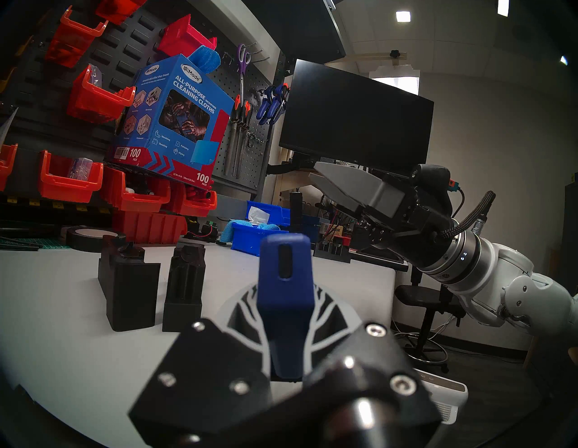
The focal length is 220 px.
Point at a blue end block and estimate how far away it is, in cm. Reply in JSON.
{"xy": [285, 301], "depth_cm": 8.9}
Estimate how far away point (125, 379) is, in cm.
11.0
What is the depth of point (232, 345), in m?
0.070
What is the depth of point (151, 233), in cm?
48.4
